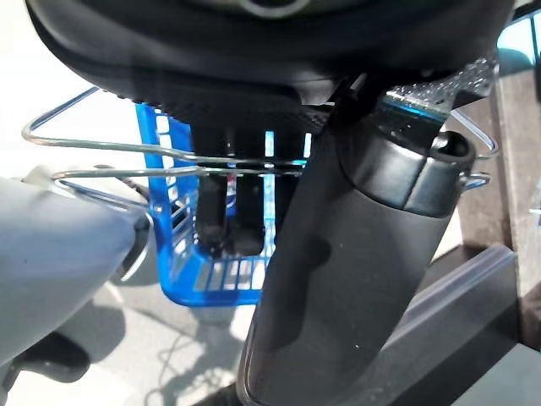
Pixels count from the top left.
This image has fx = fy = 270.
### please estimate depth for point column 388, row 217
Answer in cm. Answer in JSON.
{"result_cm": 7.2}

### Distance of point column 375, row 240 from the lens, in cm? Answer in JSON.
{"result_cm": 7.4}

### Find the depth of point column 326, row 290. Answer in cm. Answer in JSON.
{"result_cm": 8.0}

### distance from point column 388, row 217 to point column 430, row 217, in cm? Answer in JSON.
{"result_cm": 1.1}

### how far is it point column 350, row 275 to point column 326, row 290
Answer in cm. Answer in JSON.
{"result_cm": 0.8}

